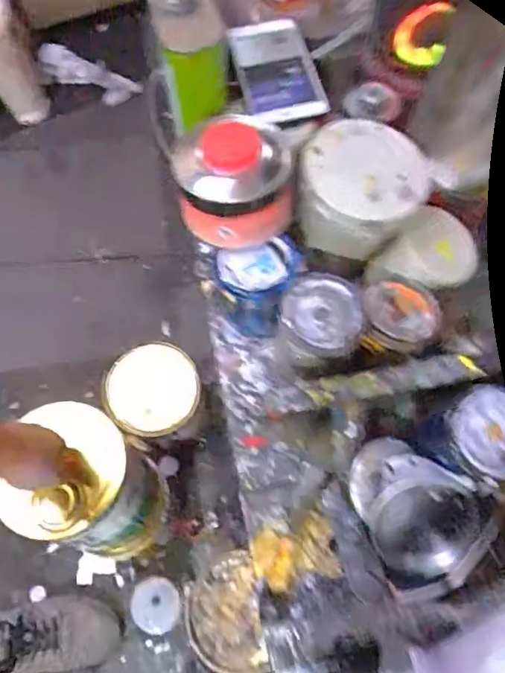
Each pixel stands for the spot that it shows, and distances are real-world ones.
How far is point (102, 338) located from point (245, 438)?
776 millimetres

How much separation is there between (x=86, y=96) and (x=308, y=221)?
1.335 meters

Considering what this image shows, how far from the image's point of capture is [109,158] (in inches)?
55.30

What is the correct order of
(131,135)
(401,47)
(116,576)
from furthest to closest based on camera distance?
1. (131,135)
2. (116,576)
3. (401,47)

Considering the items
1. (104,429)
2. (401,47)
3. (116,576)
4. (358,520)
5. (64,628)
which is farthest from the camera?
(116,576)

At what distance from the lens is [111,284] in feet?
4.080

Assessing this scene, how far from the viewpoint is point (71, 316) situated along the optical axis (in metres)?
1.226

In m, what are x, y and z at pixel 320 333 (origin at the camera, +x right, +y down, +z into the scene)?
(0.059, -0.002, 0.468)

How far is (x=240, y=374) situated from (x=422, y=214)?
0.236m

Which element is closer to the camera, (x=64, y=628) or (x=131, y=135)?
(x=64, y=628)

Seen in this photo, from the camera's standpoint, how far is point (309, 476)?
50.1 cm

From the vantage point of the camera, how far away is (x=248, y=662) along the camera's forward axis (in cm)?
74.7

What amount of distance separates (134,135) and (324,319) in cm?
104.5

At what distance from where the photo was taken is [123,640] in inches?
37.19

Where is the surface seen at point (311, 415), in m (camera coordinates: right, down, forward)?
(0.056, 0.075, 0.513)

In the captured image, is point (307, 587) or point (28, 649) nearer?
point (307, 587)

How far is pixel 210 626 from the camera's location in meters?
0.785

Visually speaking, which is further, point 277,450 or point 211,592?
point 211,592

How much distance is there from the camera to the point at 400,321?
509 mm

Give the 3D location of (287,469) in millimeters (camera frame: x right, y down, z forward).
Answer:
(33, 125, 507)

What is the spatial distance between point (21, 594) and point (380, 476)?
850 mm

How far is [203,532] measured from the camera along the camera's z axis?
1020mm

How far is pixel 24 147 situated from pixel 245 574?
120.0 centimetres
